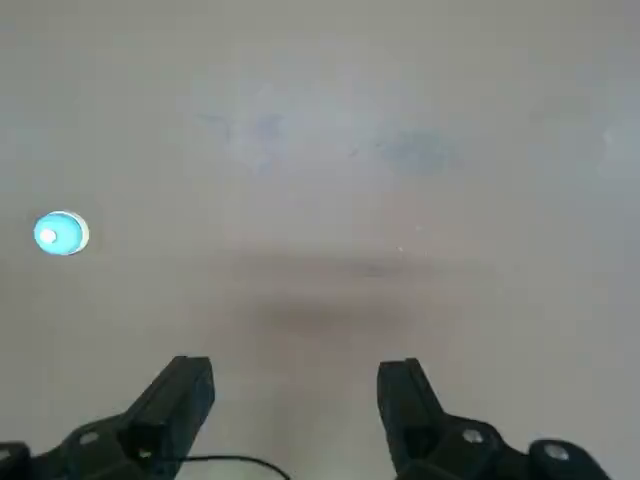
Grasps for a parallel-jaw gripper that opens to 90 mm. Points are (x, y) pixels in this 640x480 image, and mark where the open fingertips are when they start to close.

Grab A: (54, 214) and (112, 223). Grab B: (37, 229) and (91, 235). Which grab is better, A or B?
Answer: B

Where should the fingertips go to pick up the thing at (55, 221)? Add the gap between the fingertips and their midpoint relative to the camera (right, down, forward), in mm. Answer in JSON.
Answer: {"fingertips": [[55, 204], [73, 260]], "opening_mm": 82, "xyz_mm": [-370, -16, 550]}

